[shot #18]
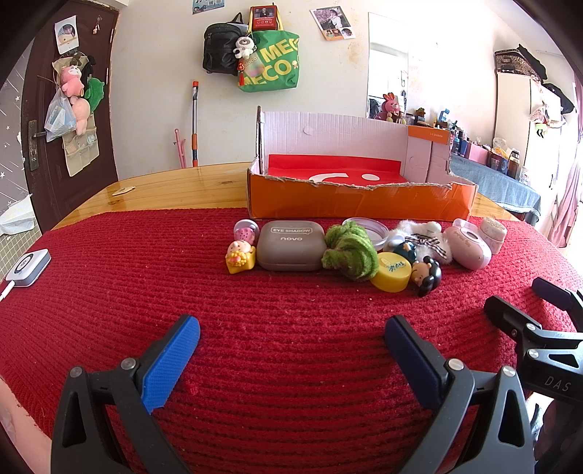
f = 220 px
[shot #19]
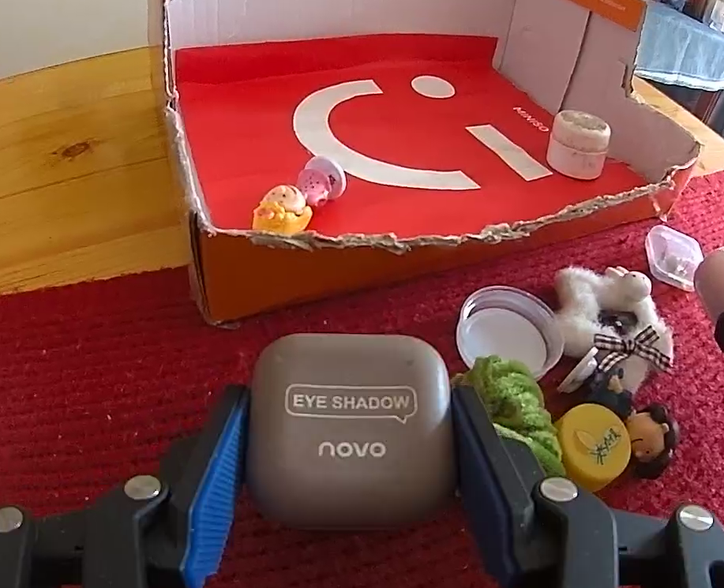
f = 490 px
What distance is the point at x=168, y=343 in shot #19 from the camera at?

15.8 centimeters

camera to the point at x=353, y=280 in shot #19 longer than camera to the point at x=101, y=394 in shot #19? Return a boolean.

true

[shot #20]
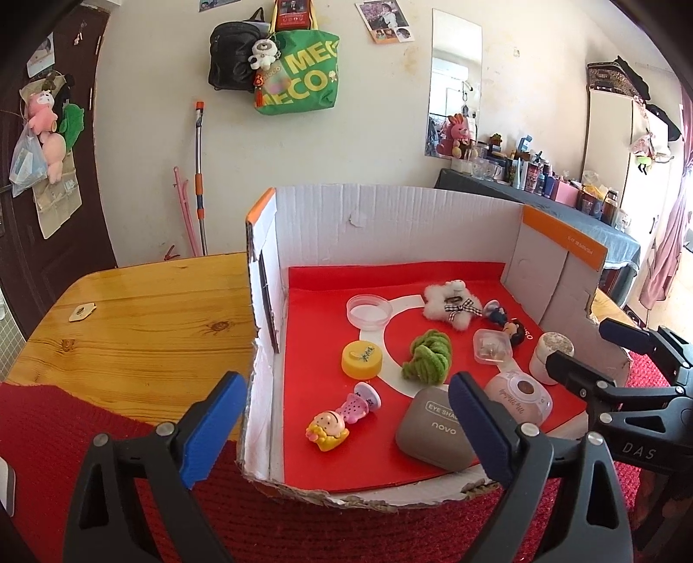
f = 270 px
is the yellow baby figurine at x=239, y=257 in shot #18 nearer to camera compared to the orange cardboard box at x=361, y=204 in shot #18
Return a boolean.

true

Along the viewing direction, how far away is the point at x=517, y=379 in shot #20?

14.7 centimeters

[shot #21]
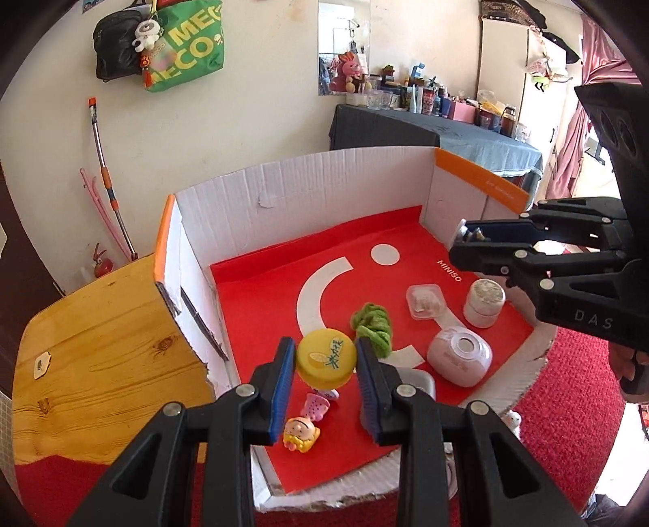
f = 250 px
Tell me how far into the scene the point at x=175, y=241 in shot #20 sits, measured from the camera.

112.5 centimeters

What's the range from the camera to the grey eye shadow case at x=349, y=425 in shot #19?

10.5 centimeters

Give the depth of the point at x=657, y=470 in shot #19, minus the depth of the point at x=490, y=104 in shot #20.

-80.6 centimeters

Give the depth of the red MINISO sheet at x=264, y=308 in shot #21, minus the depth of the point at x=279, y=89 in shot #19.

-7.5 centimeters

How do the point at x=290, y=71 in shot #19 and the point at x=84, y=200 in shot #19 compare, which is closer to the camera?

the point at x=84, y=200 in shot #19

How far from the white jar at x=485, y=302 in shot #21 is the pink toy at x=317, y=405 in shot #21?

15.2 centimeters

